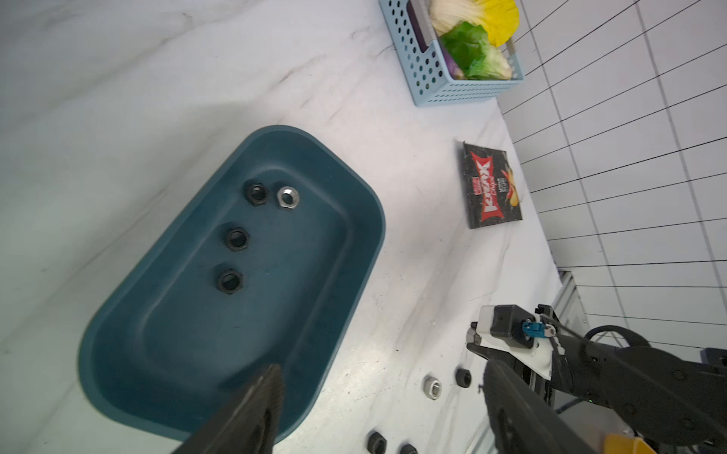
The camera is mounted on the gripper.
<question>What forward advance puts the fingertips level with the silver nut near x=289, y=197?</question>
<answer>The axial distance from the jaws to the silver nut near x=289, y=197 is 21.5 cm.</answer>
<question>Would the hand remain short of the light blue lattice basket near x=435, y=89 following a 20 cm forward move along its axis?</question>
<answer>Yep.</answer>
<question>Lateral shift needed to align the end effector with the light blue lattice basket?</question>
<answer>Compared with the fingertips, the light blue lattice basket sits off to the side by 9.7 cm right.</answer>
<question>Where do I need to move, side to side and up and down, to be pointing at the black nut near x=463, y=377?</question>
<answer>In the plane at right angles to the fingers, the tool must move to align with the black nut near x=463, y=377 by 13.5 cm right and 28.2 cm down.</answer>
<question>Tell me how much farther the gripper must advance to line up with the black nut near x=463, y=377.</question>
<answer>Depth-wise, along the approach, the black nut near x=463, y=377 lies in front of the fingers by 19.2 cm.</answer>
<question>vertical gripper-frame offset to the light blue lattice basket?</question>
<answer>In the gripper's frame, the light blue lattice basket sits relative to its pointing line, up or down, at 9.1 cm up.</answer>
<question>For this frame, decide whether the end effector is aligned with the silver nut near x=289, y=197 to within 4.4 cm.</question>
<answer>Nope.</answer>
